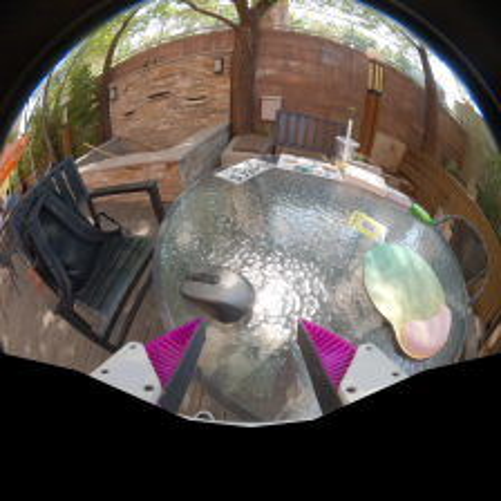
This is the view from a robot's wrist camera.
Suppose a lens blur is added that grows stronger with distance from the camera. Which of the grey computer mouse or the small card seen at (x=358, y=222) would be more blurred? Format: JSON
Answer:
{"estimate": "the small card"}
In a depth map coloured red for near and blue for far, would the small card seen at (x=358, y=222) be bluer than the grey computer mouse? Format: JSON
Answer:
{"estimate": "yes"}
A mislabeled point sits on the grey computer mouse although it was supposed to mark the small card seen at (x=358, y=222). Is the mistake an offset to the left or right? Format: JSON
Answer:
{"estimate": "left"}
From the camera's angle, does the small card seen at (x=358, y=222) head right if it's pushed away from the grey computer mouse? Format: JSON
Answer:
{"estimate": "yes"}
